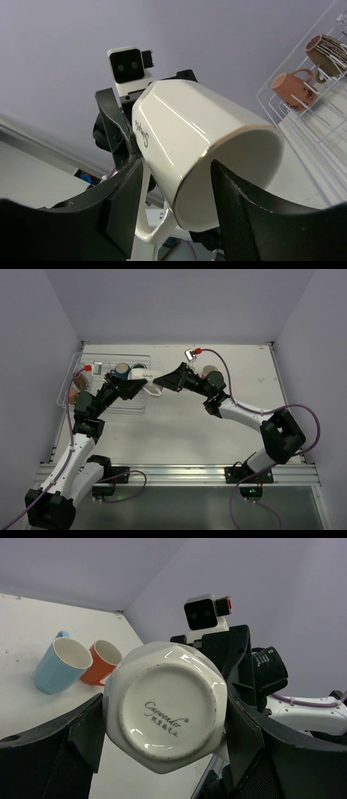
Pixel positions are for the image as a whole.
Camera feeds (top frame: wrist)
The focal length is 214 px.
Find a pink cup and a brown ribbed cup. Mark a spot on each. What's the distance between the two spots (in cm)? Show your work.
Pink cup: pixel (293, 87), depth ~ 49.0 cm
Brown ribbed cup: pixel (328, 49), depth ~ 44.2 cm
Difference across the image ~ 8.4 cm
Depth difference = 49.0 - 44.2 = 4.8 cm
Distance = sqrt(difference across the image**2 + depth difference**2) = sqrt(8.4**2 + 4.8**2) = 9.7 cm
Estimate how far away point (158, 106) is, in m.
0.154
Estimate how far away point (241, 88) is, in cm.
63.2
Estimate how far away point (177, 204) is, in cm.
12.3
